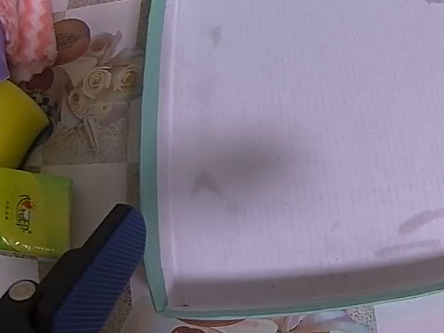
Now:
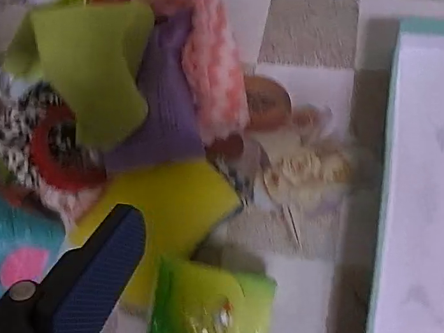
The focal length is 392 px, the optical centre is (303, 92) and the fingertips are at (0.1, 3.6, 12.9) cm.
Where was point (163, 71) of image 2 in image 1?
out of view
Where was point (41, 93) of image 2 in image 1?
out of view
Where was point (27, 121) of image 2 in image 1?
out of view
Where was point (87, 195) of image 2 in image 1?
out of view
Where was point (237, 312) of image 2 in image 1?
[37, 209]
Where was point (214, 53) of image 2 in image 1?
[27, 3]
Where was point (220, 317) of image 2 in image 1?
[22, 214]
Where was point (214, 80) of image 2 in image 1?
[27, 25]
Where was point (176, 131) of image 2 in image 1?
out of view
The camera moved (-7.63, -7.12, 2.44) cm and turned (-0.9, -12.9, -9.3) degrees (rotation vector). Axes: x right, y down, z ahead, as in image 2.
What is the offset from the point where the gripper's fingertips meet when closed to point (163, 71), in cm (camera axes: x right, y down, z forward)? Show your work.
Match in image 1: out of view, so can't triangulate
Estimated depth: about 20.6 cm
Right of the camera: about -7.7 cm
Down from the camera: about -1.2 cm
From the fingertips = (right, down, depth) - fingertips = (-7.7, -1.2, 20.6) - (0.1, 3.6, 12.9) = (-7.8, -4.8, 7.7) cm
Between the fingers? no
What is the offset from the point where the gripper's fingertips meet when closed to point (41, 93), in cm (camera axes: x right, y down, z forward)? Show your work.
Match in image 1: out of view, so can't triangulate
Estimated depth: about 22.8 cm
Right of the camera: about -18.2 cm
Down from the camera: about 0.1 cm
From the fingertips = (right, down, depth) - fingertips = (-18.2, 0.1, 22.8) - (0.1, 3.6, 12.9) = (-18.3, -3.5, 9.9) cm
Between the fingers? no
